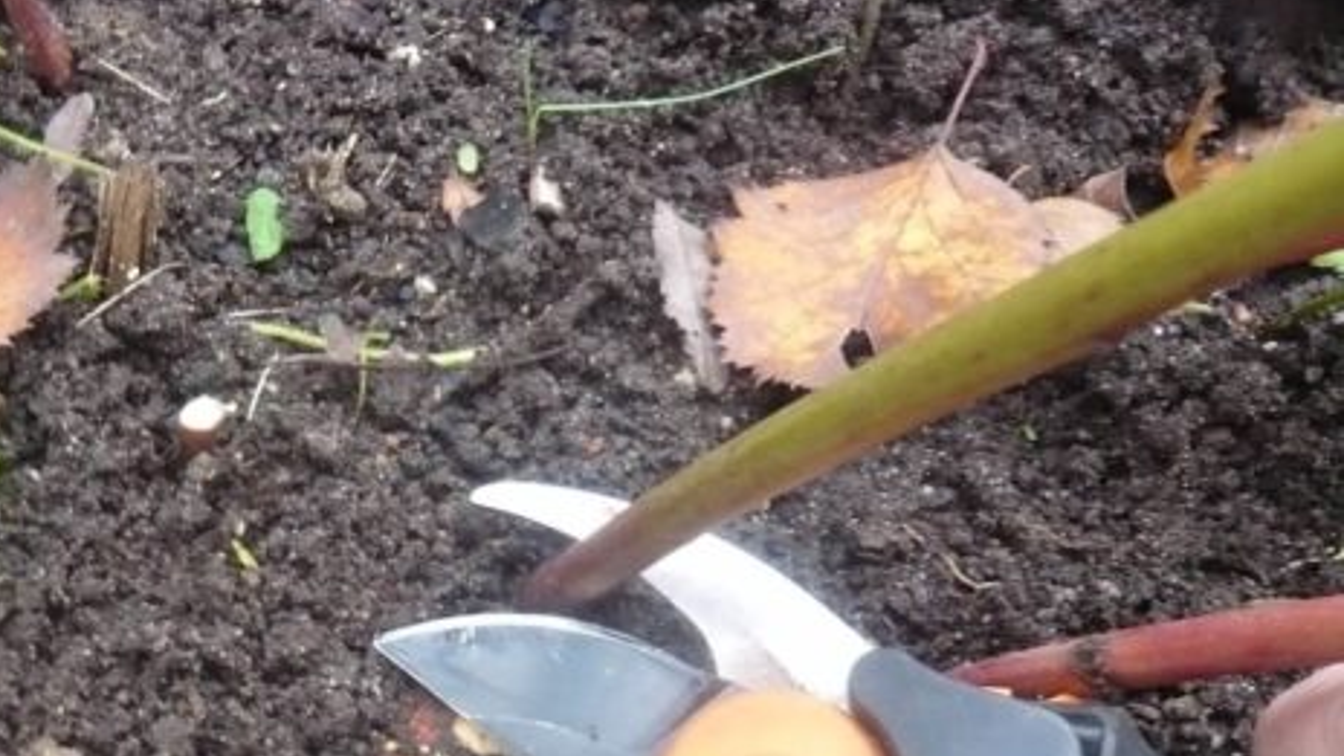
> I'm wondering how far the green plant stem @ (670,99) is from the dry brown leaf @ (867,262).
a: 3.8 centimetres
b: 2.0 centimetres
a
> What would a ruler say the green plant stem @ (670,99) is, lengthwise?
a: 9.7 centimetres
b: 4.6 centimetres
b
